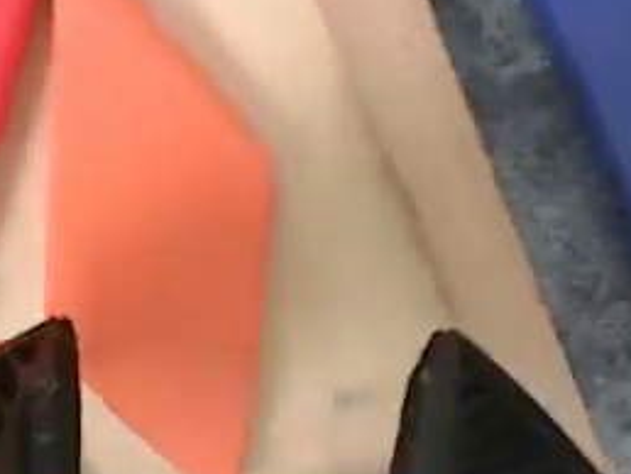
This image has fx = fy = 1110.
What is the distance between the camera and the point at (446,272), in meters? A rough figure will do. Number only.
0.14
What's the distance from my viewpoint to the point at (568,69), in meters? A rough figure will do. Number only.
0.13
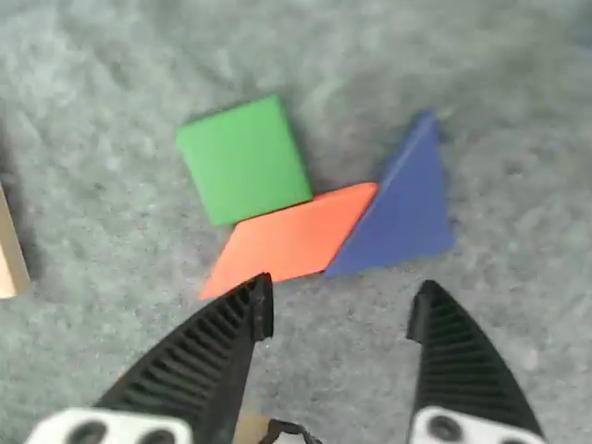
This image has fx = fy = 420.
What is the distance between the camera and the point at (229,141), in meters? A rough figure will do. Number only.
0.13
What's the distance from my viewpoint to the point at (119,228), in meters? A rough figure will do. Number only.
0.16
